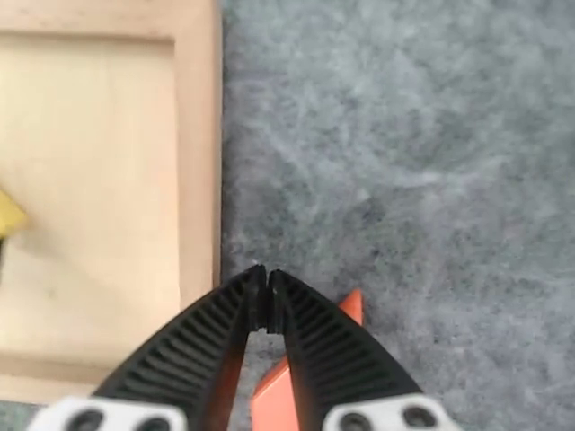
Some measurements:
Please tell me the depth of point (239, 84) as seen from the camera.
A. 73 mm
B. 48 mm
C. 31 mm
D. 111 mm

D

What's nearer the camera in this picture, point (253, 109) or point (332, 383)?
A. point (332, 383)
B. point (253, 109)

A

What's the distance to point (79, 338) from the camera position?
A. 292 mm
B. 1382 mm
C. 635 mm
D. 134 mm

D

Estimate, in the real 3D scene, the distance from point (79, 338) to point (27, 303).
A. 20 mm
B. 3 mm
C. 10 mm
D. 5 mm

A

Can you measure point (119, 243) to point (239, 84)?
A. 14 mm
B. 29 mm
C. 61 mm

C

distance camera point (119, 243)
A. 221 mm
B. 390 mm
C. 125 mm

C

